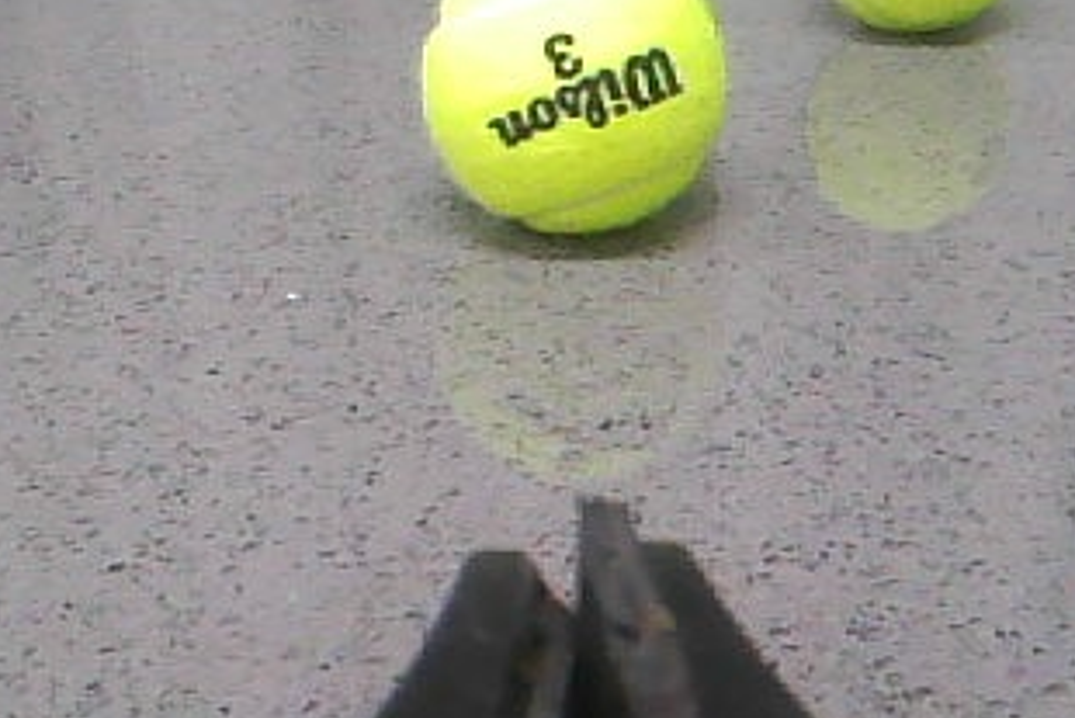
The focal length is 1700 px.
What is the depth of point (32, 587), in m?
0.27
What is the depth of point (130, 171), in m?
0.44
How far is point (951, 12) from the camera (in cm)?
51.1
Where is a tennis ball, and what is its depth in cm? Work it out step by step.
Position in the image: (577, 57)
Edges: (424, 78), (726, 78)
Apparent size = 726 - 424 = 302 px
Physical size ~ 6.6 cm
Depth = focal length * physical size / apparent size = 1700 * 6.6 / 302 = 37.2 cm
